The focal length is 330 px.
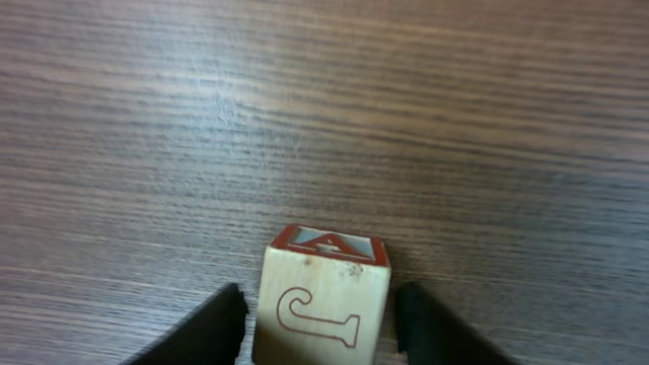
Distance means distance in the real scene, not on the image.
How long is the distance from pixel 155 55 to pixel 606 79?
138 millimetres

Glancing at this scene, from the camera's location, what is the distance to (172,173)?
109mm

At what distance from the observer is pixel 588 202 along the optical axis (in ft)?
0.32

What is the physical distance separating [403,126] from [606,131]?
0.06m

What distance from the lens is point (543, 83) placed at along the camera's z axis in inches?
3.77

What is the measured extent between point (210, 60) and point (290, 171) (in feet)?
0.14

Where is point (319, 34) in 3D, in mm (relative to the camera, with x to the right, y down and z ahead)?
(-2, -46, 101)

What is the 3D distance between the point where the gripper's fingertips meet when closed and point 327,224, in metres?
0.02

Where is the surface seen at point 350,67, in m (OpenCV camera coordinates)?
(0.008, -0.036, 0.101)

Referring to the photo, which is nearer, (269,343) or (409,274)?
(269,343)

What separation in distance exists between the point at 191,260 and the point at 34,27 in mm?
94

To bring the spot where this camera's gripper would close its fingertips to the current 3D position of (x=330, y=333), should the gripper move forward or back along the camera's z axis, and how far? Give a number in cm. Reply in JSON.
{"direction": "back", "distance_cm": 1.9}

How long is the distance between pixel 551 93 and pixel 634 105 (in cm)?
2.3

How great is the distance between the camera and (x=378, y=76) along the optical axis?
0.329ft

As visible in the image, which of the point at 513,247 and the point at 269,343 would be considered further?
the point at 513,247

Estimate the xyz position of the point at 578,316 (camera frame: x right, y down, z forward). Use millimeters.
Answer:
(77, 41, 100)

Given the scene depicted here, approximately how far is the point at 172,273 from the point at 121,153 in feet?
0.14

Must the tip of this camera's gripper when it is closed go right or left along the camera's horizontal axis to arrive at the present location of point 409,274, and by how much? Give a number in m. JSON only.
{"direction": "right", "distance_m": 0.027}

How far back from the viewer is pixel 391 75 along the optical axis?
10.0 cm

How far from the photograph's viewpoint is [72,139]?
0.11 meters

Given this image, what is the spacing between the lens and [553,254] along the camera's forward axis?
99 millimetres

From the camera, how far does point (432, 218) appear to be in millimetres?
102

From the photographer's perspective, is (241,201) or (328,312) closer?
(328,312)

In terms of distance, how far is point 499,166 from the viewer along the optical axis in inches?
3.88

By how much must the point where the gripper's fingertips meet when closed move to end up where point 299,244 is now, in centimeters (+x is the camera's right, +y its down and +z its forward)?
(-0.5, -1.8, -1.3)
